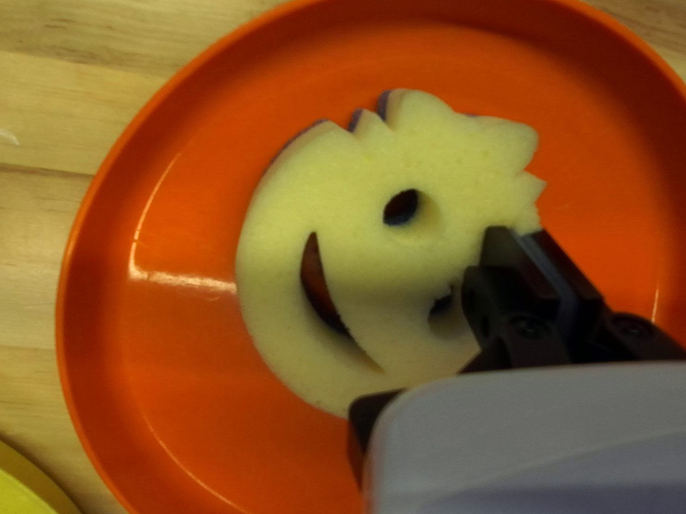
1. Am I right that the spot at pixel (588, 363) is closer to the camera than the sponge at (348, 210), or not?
Yes.
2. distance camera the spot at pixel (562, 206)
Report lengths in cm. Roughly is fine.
20 cm.
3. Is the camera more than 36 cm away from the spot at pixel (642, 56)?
No.
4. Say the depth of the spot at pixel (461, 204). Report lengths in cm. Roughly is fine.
16 cm.
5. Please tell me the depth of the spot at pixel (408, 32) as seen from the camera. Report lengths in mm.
167 mm.
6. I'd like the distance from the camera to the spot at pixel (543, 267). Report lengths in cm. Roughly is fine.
13 cm.
